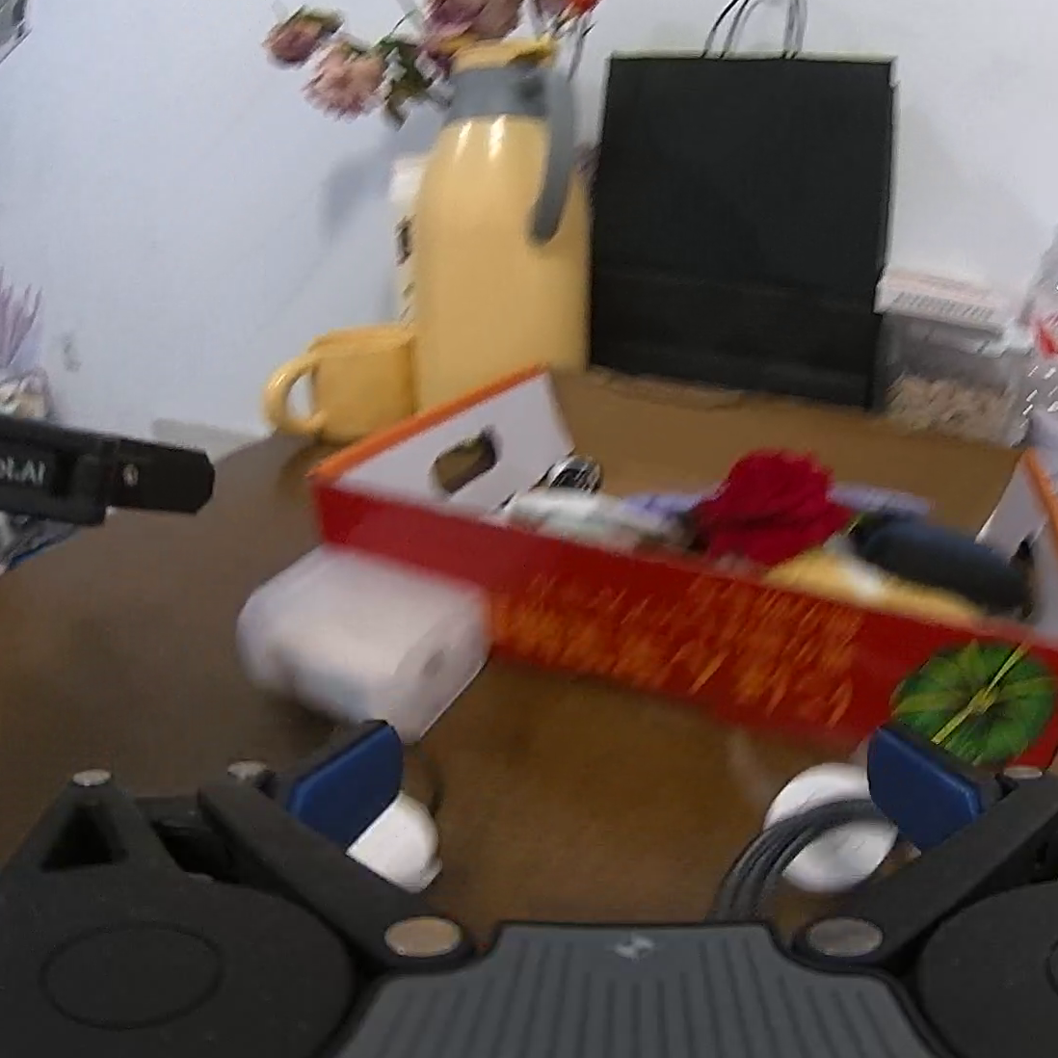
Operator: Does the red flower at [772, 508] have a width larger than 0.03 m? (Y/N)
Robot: Y
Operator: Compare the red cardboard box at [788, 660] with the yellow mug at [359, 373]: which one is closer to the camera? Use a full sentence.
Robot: In this photo, of the red cardboard box at [788, 660] and the yellow mug at [359, 373], the one closer to the camera is the red cardboard box.
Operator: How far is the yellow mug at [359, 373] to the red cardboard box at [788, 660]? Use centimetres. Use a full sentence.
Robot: The 3D distance between the yellow mug at [359, 373] and the red cardboard box at [788, 660] comes to 42.7 cm.
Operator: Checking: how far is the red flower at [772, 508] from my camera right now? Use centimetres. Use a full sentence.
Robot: Measured from the camera, the red flower at [772, 508] is 26.4 cm away.
